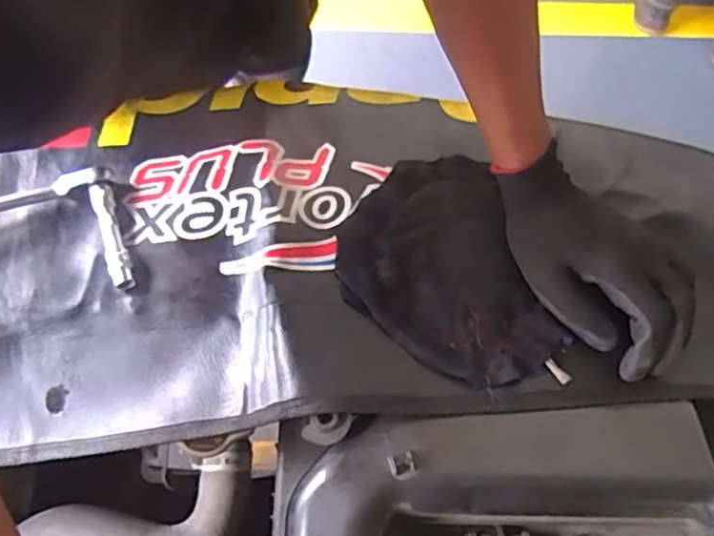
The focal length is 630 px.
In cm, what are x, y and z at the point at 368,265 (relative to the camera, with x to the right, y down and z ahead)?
(0.9, -0.2, 48.4)

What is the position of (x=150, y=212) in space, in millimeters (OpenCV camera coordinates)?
(-168, -45, 515)

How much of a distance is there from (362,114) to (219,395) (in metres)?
0.280

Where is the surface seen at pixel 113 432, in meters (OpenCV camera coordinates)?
(-0.172, 0.116, 0.449)

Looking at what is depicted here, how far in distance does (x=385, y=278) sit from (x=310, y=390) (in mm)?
108

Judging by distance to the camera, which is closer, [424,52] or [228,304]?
[228,304]

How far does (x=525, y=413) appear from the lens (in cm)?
42.9

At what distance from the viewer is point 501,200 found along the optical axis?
511mm

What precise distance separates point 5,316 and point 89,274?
0.064 m

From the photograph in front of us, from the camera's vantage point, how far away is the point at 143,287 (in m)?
0.480

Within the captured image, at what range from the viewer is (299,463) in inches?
17.37

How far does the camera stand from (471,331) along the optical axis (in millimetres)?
457

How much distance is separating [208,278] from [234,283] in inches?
0.84

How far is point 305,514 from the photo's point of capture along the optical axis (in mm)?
404

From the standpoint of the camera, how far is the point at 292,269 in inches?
19.23

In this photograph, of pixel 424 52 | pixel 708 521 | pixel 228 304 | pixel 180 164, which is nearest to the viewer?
pixel 708 521

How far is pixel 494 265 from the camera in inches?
19.28

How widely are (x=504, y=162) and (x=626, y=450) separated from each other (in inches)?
8.54

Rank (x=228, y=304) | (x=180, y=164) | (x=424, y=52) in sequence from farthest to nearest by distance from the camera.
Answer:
(x=424, y=52) → (x=180, y=164) → (x=228, y=304)

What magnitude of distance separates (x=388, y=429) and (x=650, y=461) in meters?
0.172

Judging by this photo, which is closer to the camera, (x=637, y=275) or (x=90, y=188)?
(x=637, y=275)

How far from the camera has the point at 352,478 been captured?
0.405 meters

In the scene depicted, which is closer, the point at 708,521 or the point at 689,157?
the point at 708,521
